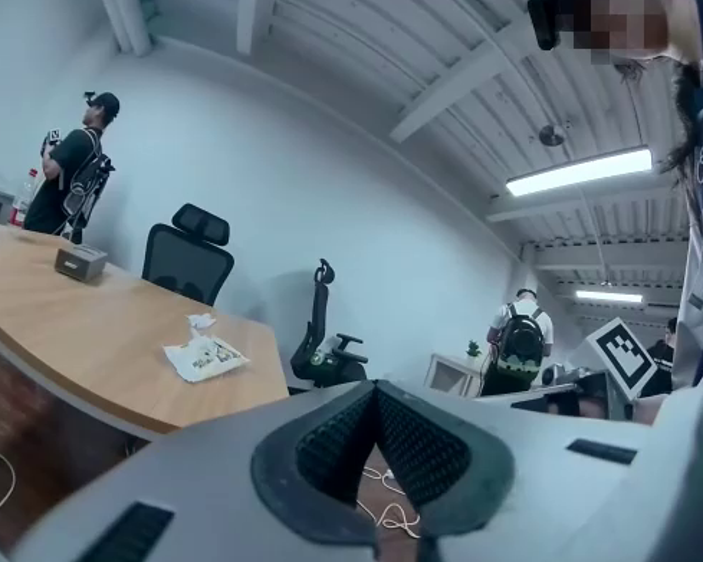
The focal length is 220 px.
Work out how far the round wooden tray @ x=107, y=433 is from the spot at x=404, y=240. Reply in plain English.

I don't see the round wooden tray anywhere in the frame.

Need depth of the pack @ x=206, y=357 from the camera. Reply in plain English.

0.40 m or so.

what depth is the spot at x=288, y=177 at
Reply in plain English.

Close to 1.79 m.

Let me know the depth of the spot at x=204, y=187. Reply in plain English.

The depth is 1.54 m.

